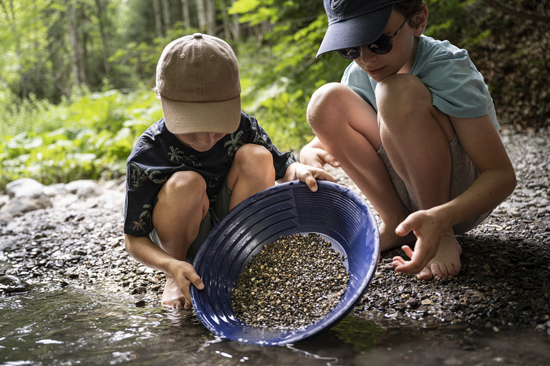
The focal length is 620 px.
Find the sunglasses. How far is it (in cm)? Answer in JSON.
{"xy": [374, 47], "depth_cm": 124.1}
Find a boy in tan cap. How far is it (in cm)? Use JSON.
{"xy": [196, 163], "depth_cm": 140.1}
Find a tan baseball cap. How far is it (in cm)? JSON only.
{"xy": [199, 85], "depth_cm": 124.5}
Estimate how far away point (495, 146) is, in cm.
120.7
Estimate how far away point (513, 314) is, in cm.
115.3
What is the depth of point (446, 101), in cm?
123.3
